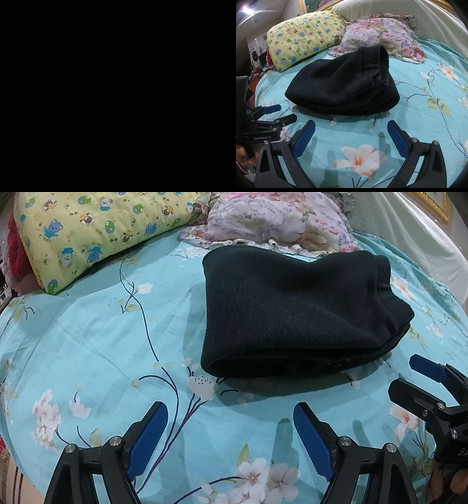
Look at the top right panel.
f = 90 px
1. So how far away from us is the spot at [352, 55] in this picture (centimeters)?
15.2 cm
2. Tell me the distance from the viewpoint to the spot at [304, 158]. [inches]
4.2 in
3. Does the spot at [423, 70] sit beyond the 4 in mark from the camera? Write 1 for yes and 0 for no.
1
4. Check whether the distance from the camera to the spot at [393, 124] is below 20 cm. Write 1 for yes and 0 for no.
1
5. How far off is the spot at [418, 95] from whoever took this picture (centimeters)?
16.0 cm
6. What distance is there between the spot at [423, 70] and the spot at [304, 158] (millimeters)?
393 mm
